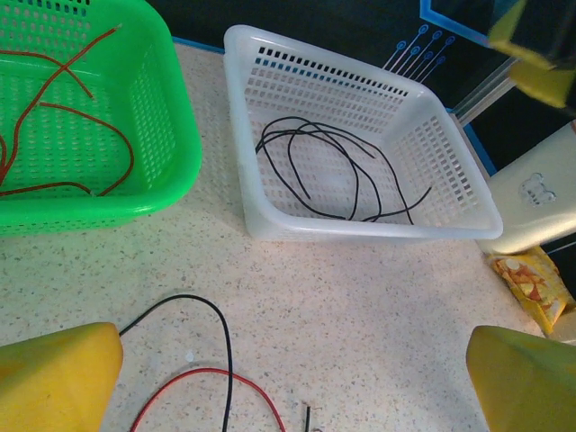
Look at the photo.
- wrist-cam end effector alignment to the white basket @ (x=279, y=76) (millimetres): 20 to the left / 27 up
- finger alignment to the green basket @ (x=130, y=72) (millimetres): 180 to the left / 39 up
